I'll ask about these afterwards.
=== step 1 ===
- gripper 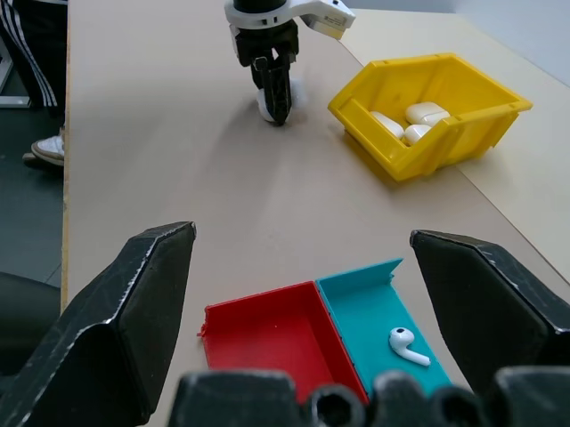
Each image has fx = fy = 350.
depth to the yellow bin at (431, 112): 42 cm.
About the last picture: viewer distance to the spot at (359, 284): 25 cm.
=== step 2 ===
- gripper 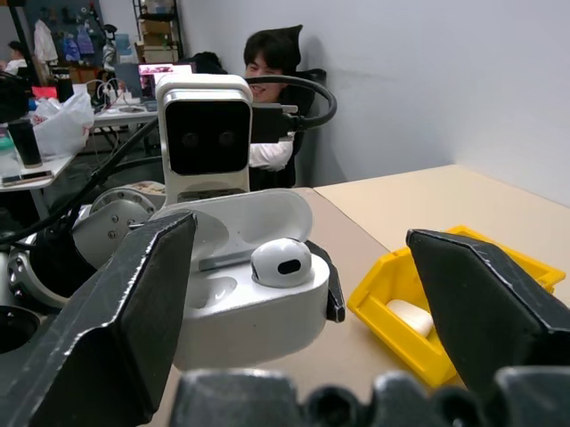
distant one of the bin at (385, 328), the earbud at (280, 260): The bin.
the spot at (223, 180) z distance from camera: 18 cm.
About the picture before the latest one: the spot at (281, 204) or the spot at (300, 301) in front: The spot at (300, 301).
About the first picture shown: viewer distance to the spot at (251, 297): 21 cm.
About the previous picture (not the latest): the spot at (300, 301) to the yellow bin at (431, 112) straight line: 31 cm.
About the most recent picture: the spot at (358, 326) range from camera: 37 cm.
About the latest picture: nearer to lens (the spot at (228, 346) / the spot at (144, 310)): The spot at (144, 310).
